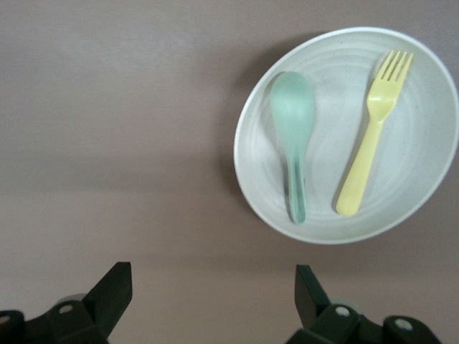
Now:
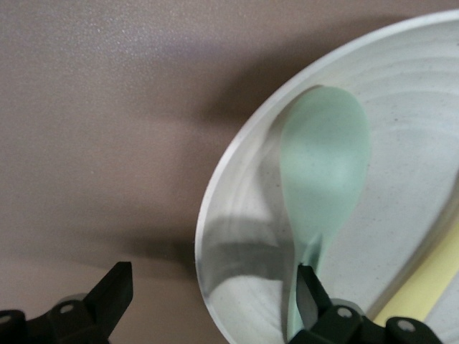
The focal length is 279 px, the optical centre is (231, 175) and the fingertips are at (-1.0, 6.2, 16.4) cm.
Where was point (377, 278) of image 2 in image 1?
[335, 171]
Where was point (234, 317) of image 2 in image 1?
[260, 203]
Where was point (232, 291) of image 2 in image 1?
[257, 188]
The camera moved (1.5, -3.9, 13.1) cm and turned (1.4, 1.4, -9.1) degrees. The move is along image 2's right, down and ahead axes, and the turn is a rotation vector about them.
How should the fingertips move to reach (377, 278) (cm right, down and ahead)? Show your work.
Same point in image 1: (335, 171)
Lens distortion: small
Corrected for the turn = (335, 171) rotated by (-1.4, -1.4, 9.1) degrees = (326, 194)
Shift in y = 194 - 278 = -84 px
Pixels from centre = 194 - 175 = 19 px
Depth = (focal length · move down - pixels from centre · move ahead) / shift = (279 · (-3.9) - 19 · 13.1) / (-84) = (-1088.1 - 248.9) / (-84) = -1337 / (-84) = 15.9 cm
Right of the camera ≈ 8.4 cm
Down from the camera ≈ 6.0 cm
From the fingertips = (right, down, depth) - fingertips = (8.4, 6.0, 15.9) - (-1.0, 6.2, 16.4) = (9.4, -0.2, -0.5) cm
Between the fingers? no
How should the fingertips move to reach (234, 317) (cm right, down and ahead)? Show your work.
Same point in image 1: (260, 203)
Lens distortion: small
Corrected for the turn = (260, 203) rotated by (-1.4, -1.4, 9.1) degrees = (248, 214)
Shift in y = 214 - 317 = -103 px
Pixels from centre = 214 - 175 = 39 px
Depth = (focal length · move down - pixels from centre · move ahead) / shift = (279 · (-3.9) - 39 · 13.1) / (-103) = (-1088.1 - 510.9) / (-103) = -1599 / (-103) = 15.5 cm
Right of the camera = (x - centre x) · depth / focal length = (234 - 231) · 15.5 / 279 = 0.2 cm
Down from the camera = (y - centre y) · depth / focal length = (317 - 175) · 15.5 / 279 = 7.9 cm
From the fingertips = (right, down, depth) - fingertips = (0.2, 7.9, 15.5) - (-1.0, 6.2, 16.4) = (1.2, 1.7, -0.9) cm
Between the fingers? maybe
